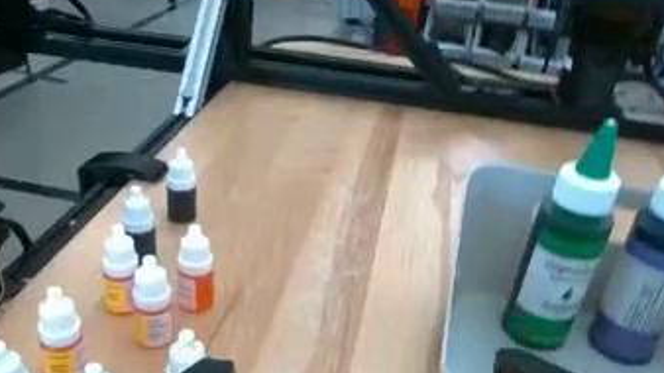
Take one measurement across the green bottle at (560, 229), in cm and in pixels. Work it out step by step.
Actual size ≈ 3.4 cm
Edge pixels: (535, 221), (606, 245)
Apparent size = √((606 - 535)² + (245 - 221)²) = 75 px
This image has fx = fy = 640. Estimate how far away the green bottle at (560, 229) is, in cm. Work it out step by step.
Distance = focal length × actual size / apparent size = 640 × 3.4 / 75 = 29.0 cm
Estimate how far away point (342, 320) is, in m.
0.35
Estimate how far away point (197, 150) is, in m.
0.52
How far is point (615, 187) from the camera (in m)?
0.29
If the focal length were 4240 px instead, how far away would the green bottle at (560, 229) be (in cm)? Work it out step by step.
Distance = focal length × actual size / apparent size = 4240 × 3.4 / 75 = 192.2 cm
